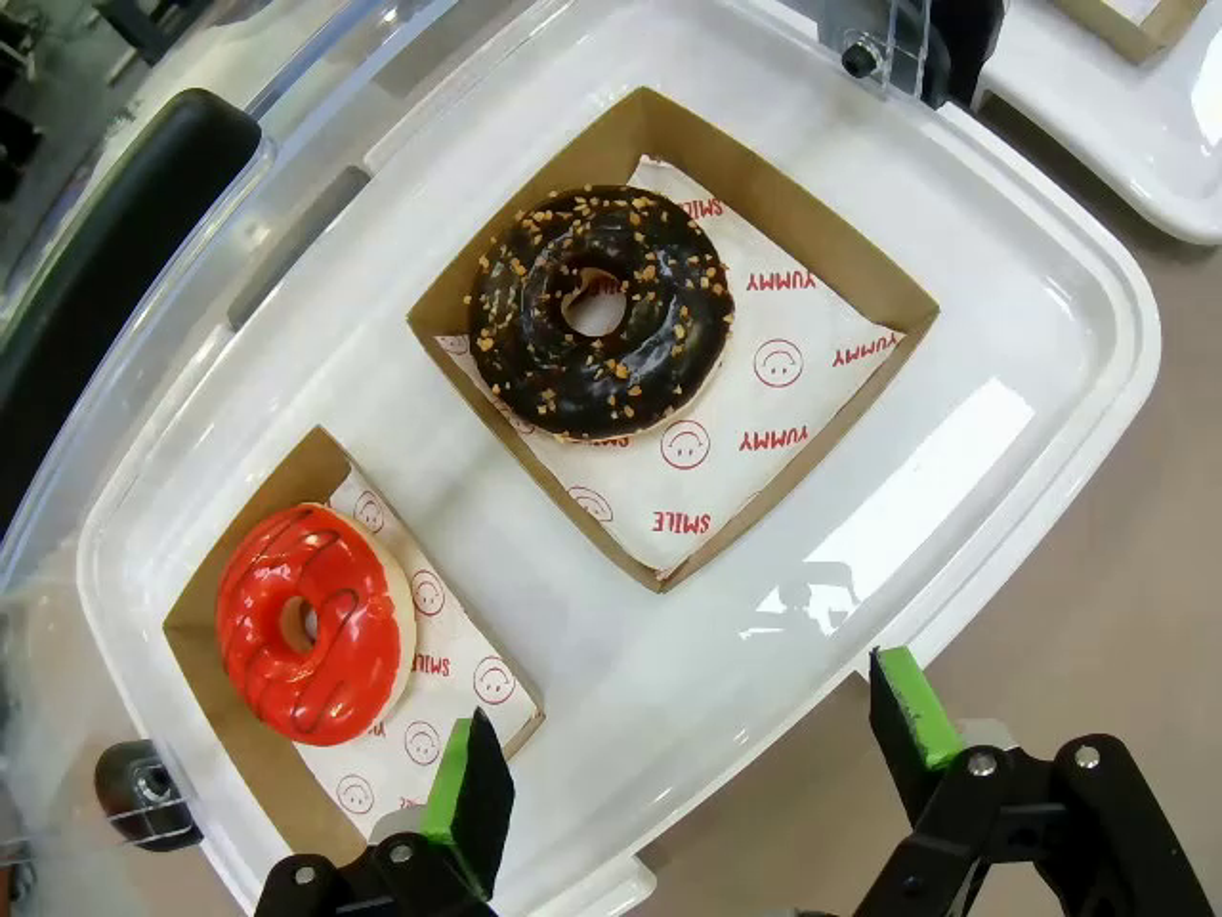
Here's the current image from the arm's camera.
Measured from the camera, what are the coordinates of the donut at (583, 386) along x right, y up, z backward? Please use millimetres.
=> [-9, 27, -227]
